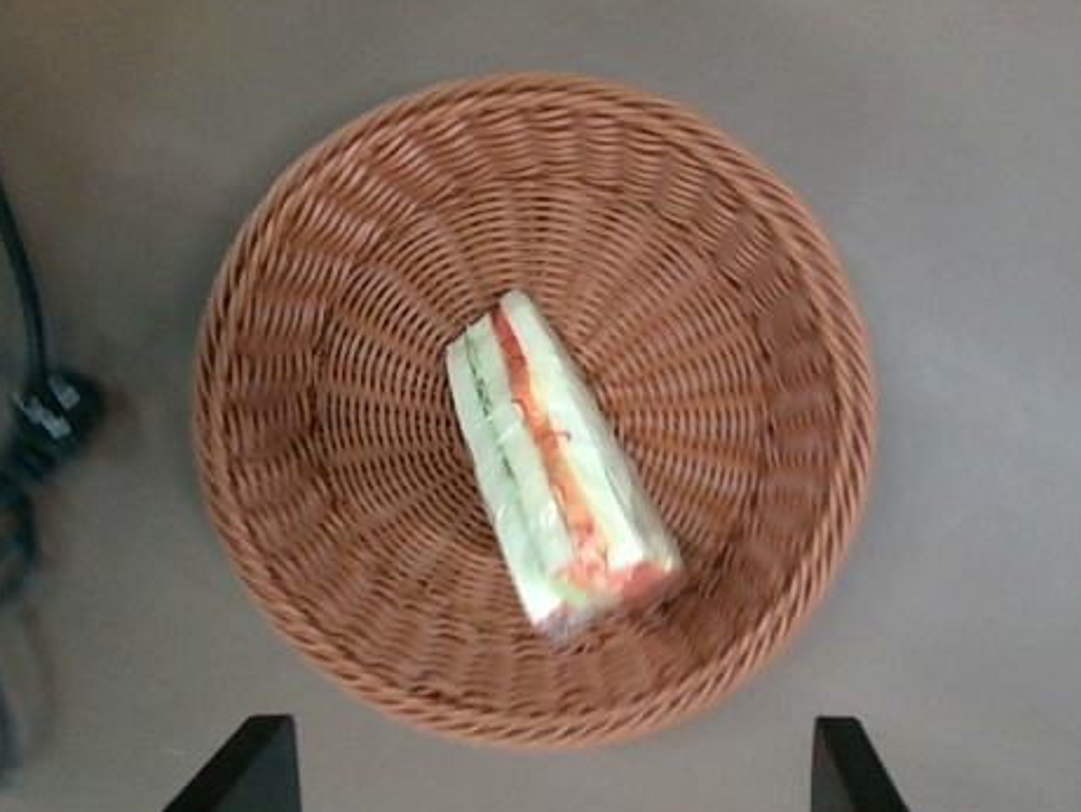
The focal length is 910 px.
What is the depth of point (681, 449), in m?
0.428
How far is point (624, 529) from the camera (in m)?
0.328
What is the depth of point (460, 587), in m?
0.443
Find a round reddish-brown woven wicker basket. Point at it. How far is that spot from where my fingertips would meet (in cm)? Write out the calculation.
Where the fingertips would meet: pixel (562, 733), depth ≈ 16.3 cm
Round reddish-brown woven wicker basket: pixel (322, 245), depth ≈ 40.1 cm
Ahead = object depth − fingertip depth = 40.1 − 16.3 = 23.8 cm
Right of the fingertips ≈ -12.4 cm
Down from the fingertips ≈ -13.9 cm
Total distance = √(ahead² + right² + down²) = √(23.8² + (-12.4)² + (-13.9)²) = 30.2 cm
